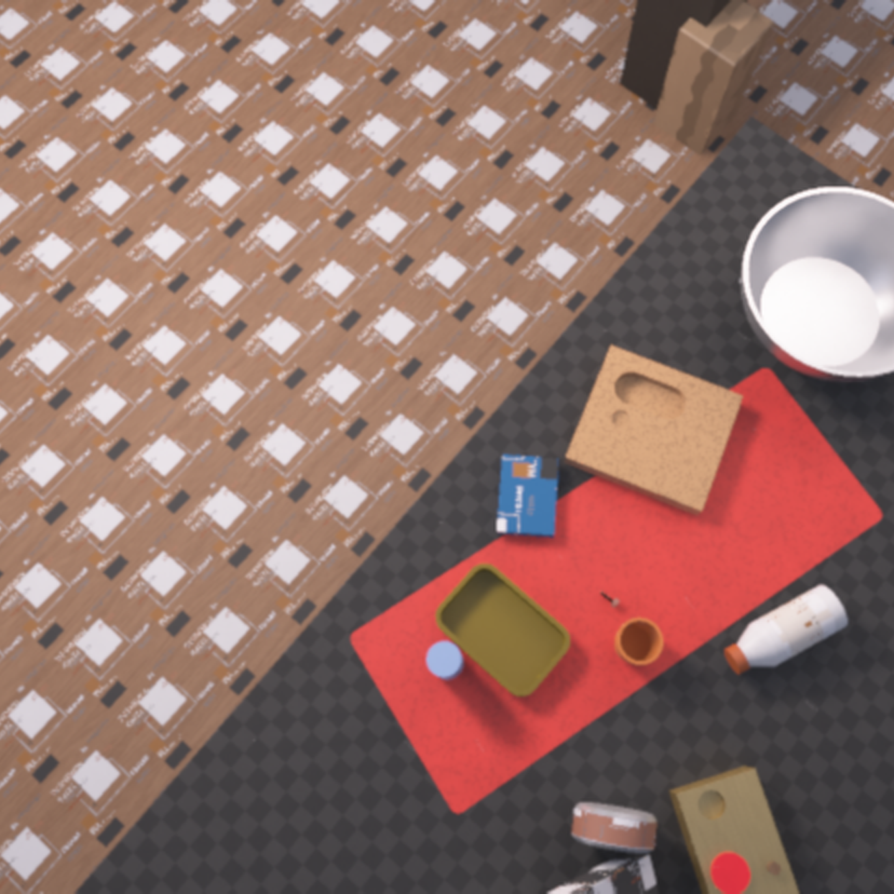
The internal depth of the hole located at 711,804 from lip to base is 0.5 inches.
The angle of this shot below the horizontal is 74°.
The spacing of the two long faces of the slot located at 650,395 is 1.7 inches.
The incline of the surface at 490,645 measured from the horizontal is 0°.
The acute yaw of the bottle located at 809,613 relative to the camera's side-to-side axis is 26°.
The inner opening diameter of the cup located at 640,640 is 1.7 inches.
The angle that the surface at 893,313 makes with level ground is 51°.
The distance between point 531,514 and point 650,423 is 7.1 inches.
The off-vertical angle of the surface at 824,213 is 21°.
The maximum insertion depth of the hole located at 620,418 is 0.2 inches.
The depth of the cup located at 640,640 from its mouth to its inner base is 1.7 inches.
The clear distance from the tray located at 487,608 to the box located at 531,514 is 1.6 inches.
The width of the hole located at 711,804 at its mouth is 1.1 inches.
